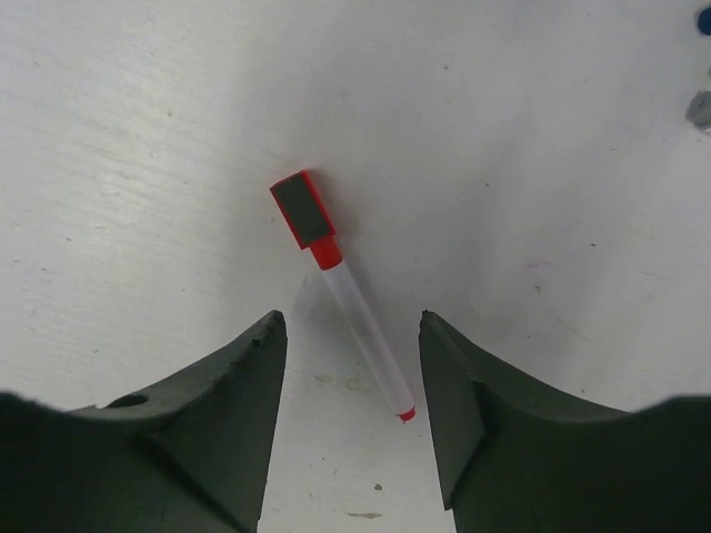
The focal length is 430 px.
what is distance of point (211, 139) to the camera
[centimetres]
About 14.4 centimetres.

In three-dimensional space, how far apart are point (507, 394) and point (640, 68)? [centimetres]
About 13.5 centimetres.

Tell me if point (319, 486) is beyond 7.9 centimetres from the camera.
Yes.

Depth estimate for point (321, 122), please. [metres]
About 0.145 metres.

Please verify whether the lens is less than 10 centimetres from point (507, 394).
Yes.

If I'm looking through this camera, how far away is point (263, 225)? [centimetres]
About 15.4 centimetres.

